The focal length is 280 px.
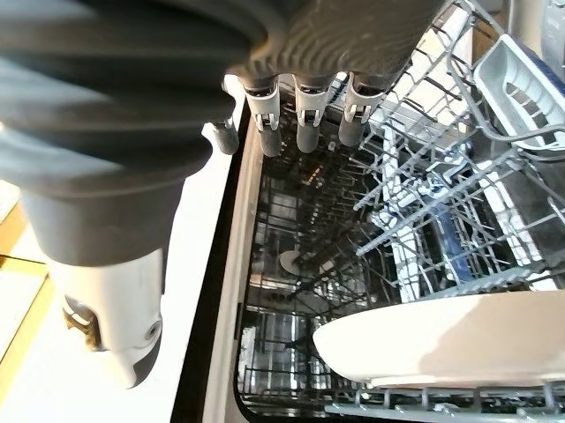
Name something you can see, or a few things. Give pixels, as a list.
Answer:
- plate (442, 339)

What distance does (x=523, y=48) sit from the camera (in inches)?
12.86

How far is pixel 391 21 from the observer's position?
0.064 m

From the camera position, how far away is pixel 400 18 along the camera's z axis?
6.4cm

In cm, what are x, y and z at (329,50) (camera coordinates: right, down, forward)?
(1.5, -4.3, 6.9)

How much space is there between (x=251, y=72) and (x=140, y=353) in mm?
85

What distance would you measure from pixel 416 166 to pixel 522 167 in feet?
0.460

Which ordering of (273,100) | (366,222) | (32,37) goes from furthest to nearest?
1. (366,222)
2. (273,100)
3. (32,37)

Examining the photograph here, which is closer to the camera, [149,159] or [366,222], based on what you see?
[149,159]

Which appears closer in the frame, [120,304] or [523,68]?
[120,304]

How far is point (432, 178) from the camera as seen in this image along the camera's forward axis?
1.328 feet

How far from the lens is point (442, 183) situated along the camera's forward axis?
0.384 meters

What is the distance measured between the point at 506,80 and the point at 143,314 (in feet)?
1.542

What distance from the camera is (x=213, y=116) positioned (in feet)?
0.199

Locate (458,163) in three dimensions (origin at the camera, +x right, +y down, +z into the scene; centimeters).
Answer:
(24.8, -8.1, 36.7)

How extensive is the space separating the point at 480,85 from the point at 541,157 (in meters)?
0.117

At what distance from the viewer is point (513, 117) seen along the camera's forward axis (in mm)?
318

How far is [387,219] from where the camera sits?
0.440 m
